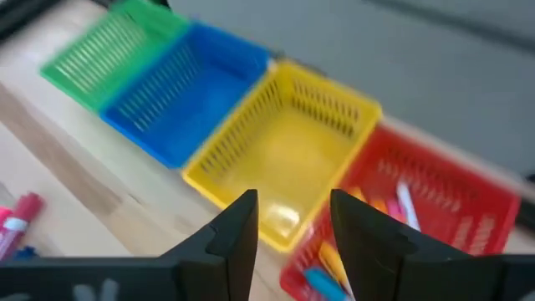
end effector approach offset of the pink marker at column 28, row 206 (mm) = 148
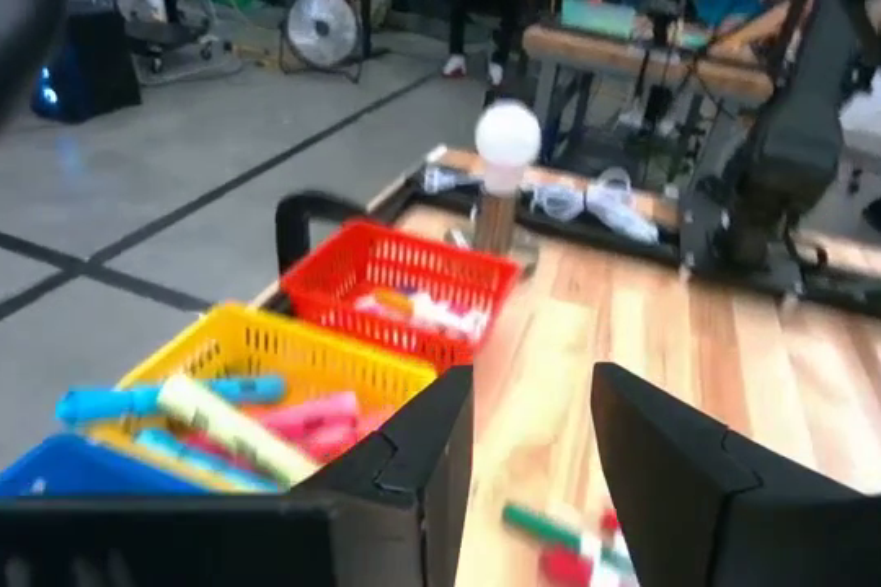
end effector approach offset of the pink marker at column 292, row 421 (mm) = 163
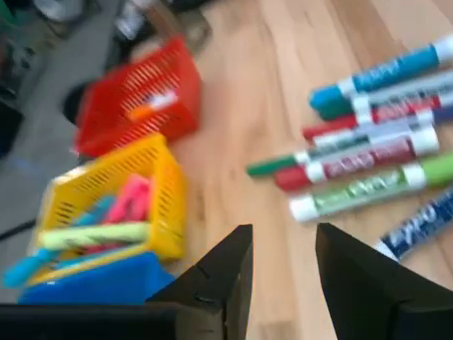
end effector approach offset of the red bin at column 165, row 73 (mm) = 328
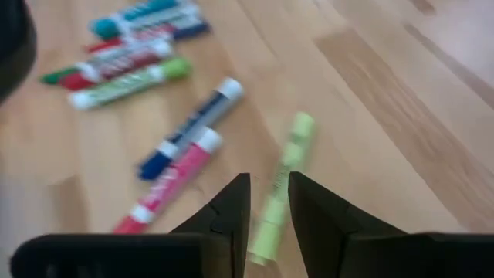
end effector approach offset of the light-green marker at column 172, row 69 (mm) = 168
